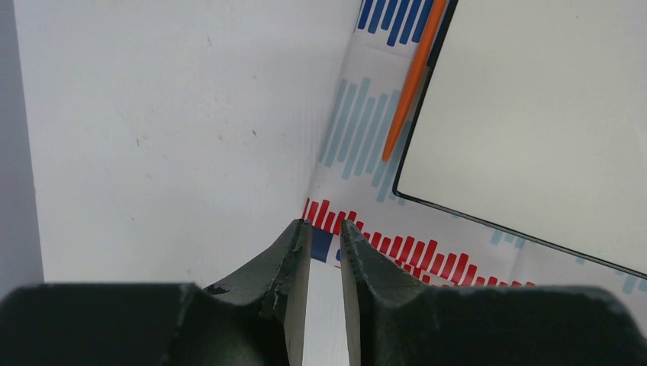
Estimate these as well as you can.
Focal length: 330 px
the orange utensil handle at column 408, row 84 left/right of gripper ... right
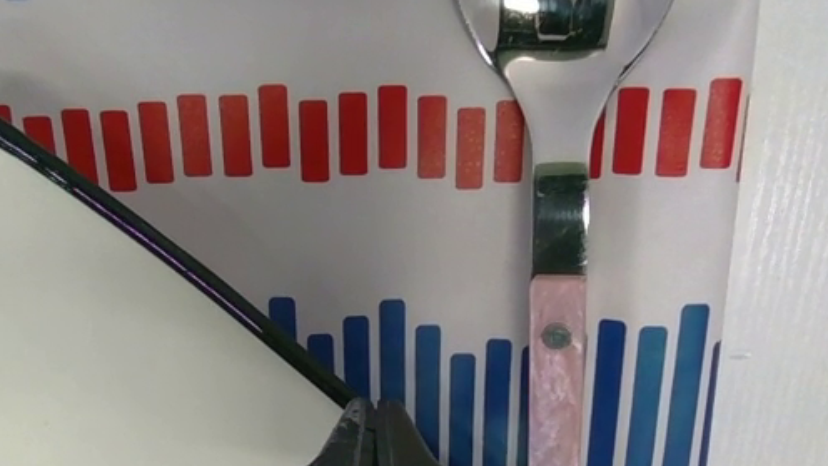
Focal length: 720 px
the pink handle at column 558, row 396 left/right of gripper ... right
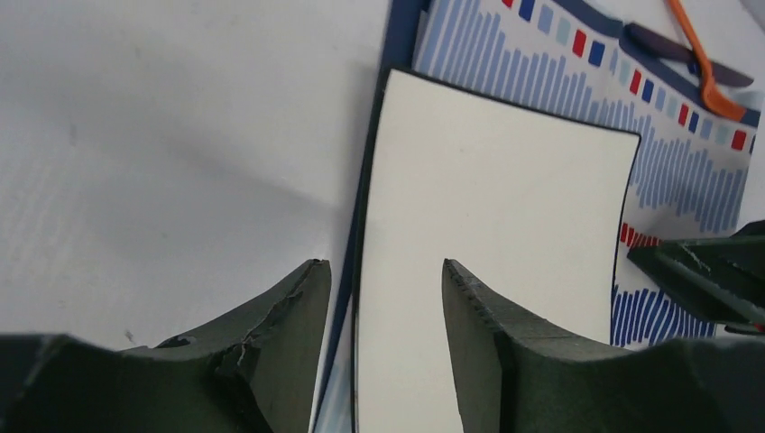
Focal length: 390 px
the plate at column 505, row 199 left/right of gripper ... right
